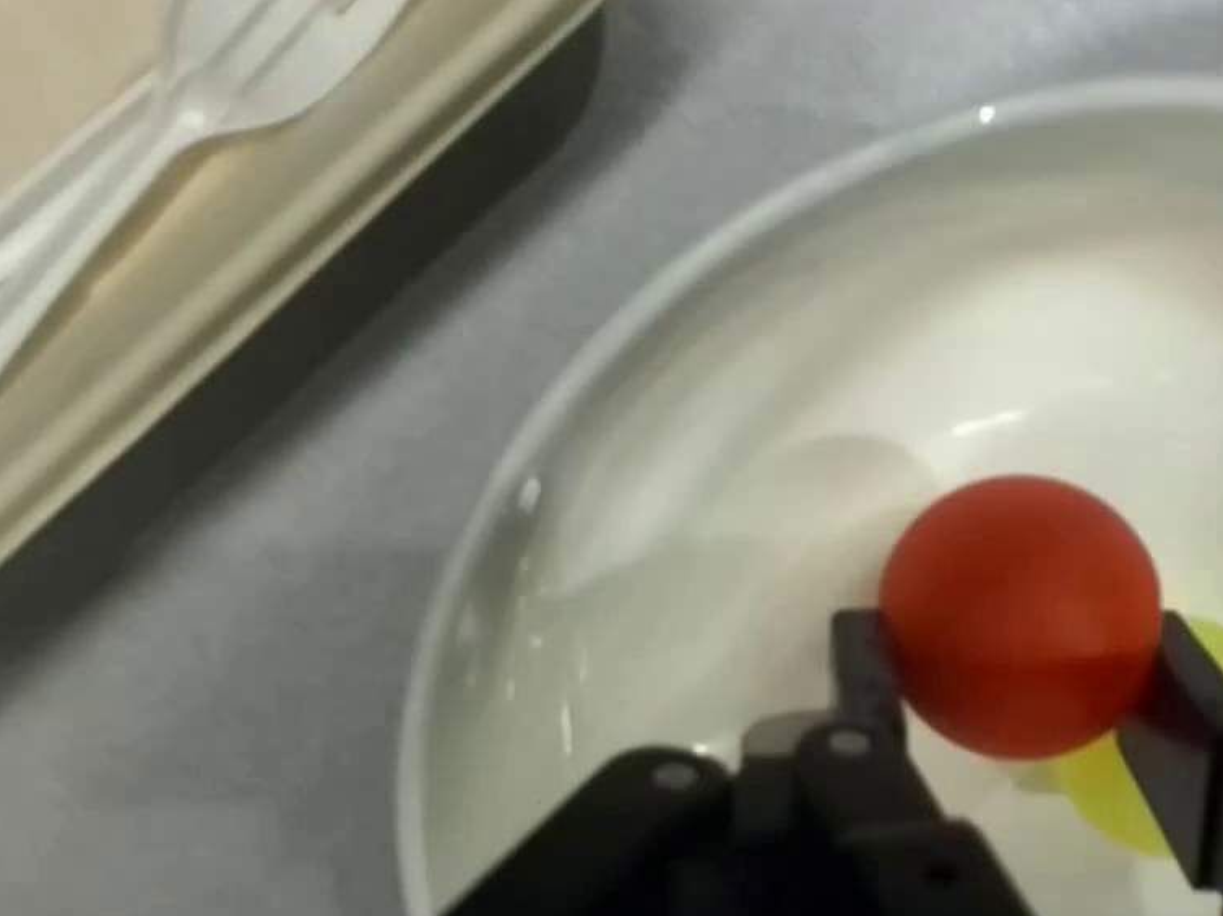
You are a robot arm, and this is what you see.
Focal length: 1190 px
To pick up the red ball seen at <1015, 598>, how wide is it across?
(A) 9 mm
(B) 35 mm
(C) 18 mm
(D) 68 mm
B
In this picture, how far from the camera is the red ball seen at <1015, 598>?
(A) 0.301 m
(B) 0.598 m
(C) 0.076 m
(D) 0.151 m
D
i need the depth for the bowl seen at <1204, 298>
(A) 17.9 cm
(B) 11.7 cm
A
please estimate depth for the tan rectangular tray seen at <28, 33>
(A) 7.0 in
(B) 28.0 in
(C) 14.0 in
A
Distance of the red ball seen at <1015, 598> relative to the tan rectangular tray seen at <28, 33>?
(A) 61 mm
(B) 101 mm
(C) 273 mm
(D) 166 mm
D
